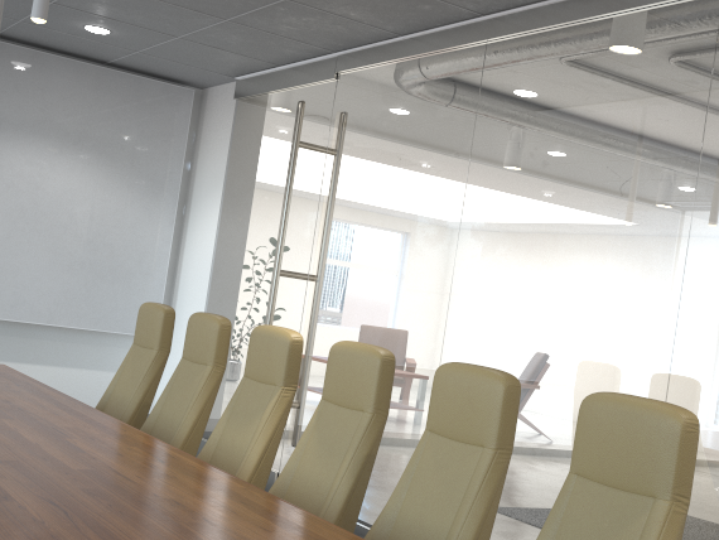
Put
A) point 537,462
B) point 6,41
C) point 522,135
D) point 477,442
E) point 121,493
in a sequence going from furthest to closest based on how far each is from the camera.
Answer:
point 6,41 > point 522,135 > point 537,462 > point 477,442 > point 121,493

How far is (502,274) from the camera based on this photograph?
6640 mm

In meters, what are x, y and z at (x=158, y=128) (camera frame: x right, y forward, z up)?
(-1.93, 11.12, 1.37)

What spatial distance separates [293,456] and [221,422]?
30.8 inches

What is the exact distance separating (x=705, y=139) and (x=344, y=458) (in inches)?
97.0

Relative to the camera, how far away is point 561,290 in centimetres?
614

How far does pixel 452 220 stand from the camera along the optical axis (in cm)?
720

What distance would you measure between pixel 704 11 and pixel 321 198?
3972 millimetres

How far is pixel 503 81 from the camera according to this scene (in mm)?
6923

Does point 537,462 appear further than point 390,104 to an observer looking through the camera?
No

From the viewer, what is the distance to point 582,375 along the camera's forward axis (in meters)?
5.89

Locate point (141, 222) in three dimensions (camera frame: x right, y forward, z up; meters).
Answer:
(-2.09, 11.08, 0.45)

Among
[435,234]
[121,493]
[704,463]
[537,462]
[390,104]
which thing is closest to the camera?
[121,493]

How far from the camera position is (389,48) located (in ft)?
26.9

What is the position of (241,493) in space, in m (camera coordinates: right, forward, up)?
(-0.38, 3.63, -0.72)

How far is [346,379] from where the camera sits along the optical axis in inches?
176

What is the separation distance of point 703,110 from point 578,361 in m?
1.48

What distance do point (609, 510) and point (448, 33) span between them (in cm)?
499

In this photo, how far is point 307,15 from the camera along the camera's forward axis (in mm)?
7900

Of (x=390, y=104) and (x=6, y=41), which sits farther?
(x=6, y=41)

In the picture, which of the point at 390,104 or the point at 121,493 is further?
the point at 390,104

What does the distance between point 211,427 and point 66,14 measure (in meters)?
3.65

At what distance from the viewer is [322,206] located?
8.80 m
